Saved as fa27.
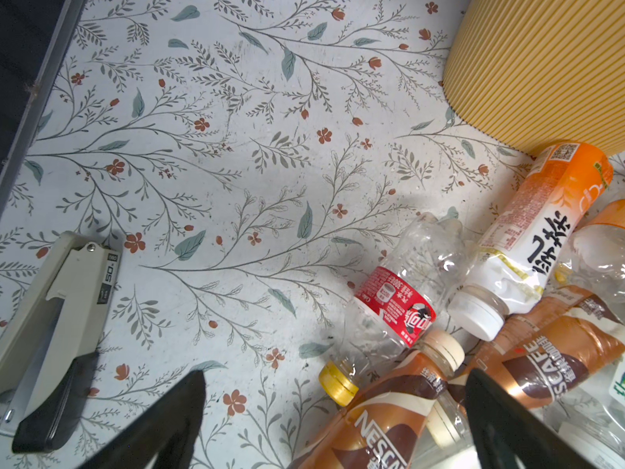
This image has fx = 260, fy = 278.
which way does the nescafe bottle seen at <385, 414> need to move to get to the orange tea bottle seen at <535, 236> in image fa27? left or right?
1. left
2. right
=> 2
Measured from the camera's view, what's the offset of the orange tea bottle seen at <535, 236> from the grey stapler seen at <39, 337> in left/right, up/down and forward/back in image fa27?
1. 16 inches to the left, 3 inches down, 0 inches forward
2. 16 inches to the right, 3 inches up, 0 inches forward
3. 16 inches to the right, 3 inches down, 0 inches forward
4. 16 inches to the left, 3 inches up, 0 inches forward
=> 2
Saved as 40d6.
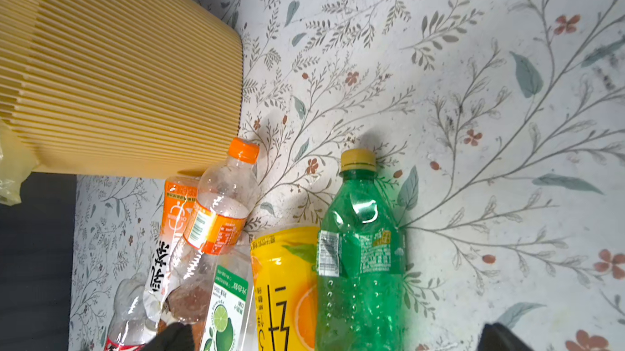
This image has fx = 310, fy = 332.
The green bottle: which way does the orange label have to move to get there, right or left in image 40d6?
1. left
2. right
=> 2
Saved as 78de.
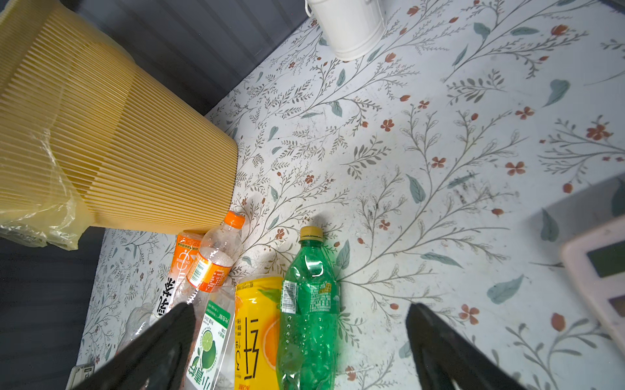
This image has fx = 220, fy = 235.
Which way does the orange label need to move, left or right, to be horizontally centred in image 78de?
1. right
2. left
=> 1
